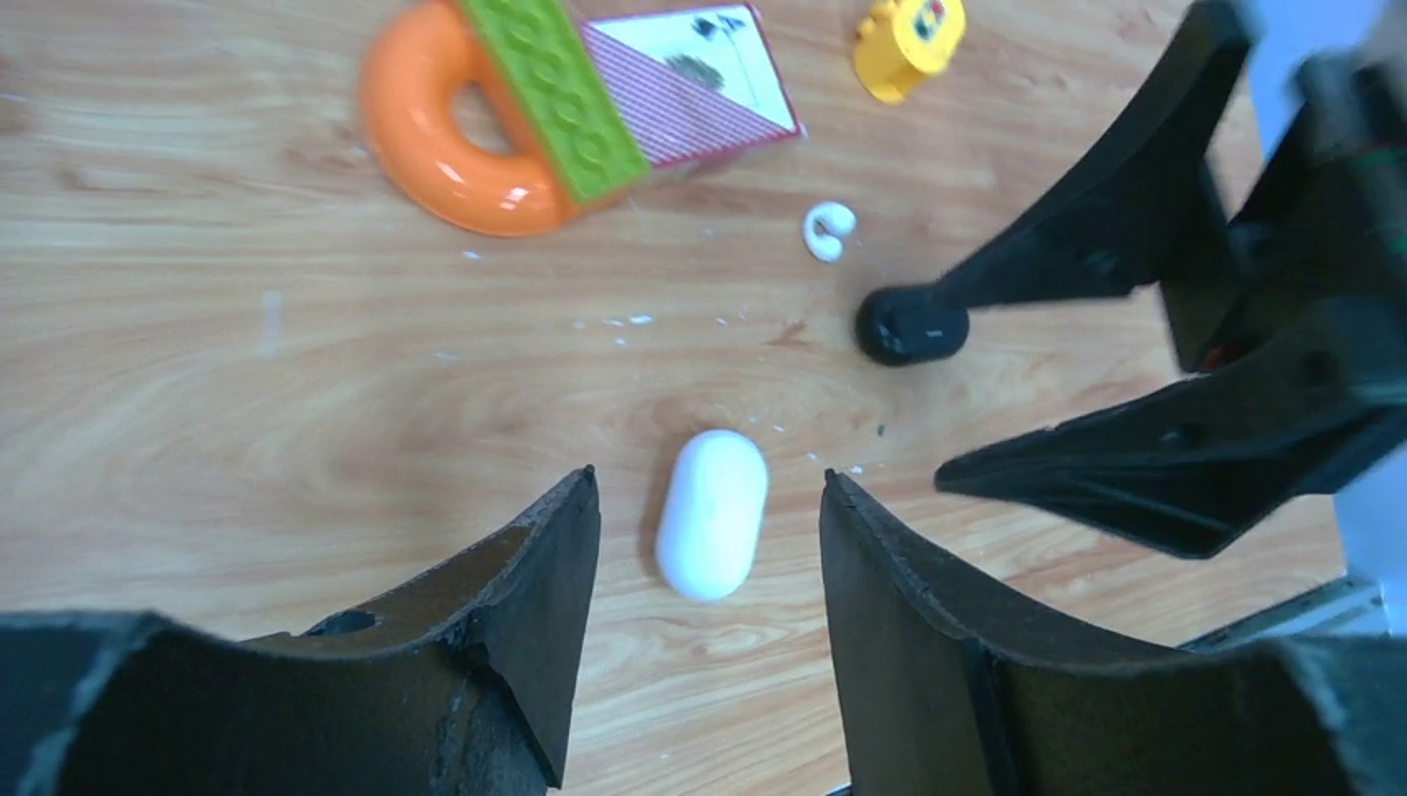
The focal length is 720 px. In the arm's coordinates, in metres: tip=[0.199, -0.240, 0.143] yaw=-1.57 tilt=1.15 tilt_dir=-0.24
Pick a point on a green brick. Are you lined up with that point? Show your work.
Green brick: at (559, 95)
Spot straight below the gripper: (534, 512)
Offset right in the picture ≈ -0.010 m, after correcting for the viewing angle (in raw pixels, the point is right of the landing spot)
Offset up in the picture ≈ 0.148 m
Picture right, in the arm's axes = (cos(yaw), sin(yaw)) = (cos(-1.57), sin(-1.57)) = (0.001, -1.000)
Picture up, in the arm's axes = (-sin(yaw), cos(yaw)) = (1.000, 0.001)
Move = offset right × picture right + offset up × picture up = -0.010 × (0.001, -1.000) + 0.148 × (1.000, 0.001) = (0.148, 0.010) m
Goal = tip + move = (0.199, -0.240) + (0.148, 0.010) = (0.347, -0.230) m
Length of the move = √(0.148² + 0.010²) = 0.148 m
Lined up (within 0.02 m)? 0.148 ≥ 0.02, so no
